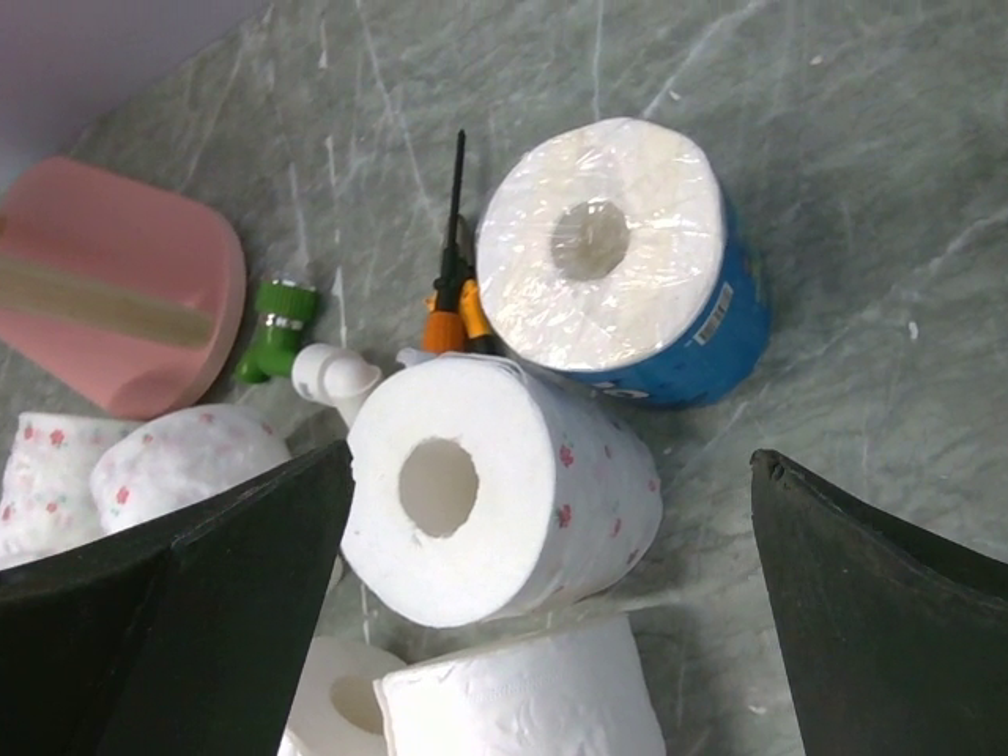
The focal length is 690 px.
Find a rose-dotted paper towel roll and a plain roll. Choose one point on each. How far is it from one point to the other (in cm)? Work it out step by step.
Rose-dotted paper towel roll: at (208, 448), depth ≈ 39.0 cm
Plain roll: at (506, 504), depth ≈ 26.1 cm
Gap in the image plane ≈ 18.4 cm
Depth gap = 39.0 - 26.1 = 12.9 cm
Total distance = sqrt(gap in the image plane^2 + depth gap^2) = sqrt(18.4^2 + 12.9^2) = 22.5 cm
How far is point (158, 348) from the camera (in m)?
0.52
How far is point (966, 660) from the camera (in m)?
0.07
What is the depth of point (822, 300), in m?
0.33
